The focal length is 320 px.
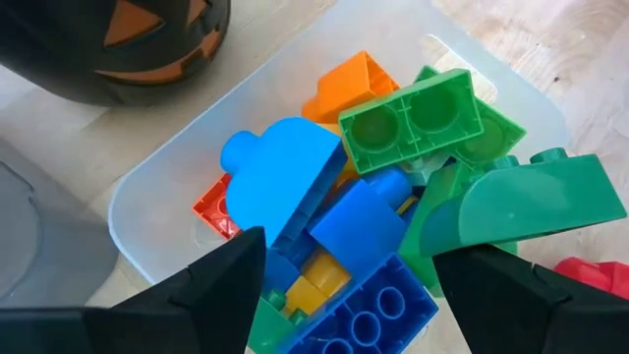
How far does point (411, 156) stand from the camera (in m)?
0.148

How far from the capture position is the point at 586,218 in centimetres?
7.8

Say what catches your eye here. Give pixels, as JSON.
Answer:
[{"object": "clear tub", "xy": [147, 197]}]

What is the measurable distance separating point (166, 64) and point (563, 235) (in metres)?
0.285

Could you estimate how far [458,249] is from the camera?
0.287 feet

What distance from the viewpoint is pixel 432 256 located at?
0.101 metres

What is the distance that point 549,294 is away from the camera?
60 mm

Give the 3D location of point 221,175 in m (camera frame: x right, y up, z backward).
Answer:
(-0.064, 0.003, -0.215)

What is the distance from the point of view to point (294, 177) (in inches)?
5.86

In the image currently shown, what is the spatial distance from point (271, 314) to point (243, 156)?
0.076m

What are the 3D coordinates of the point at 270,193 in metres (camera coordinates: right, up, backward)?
(-0.022, -0.006, -0.149)

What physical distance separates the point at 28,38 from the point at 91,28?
0.027 metres

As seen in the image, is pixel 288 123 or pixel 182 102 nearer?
pixel 288 123

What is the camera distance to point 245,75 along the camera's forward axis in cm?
23.8

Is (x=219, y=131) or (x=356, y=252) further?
(x=219, y=131)

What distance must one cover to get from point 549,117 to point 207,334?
11.34 inches

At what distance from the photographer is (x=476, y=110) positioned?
0.145 meters

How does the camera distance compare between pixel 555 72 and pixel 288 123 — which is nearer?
pixel 288 123
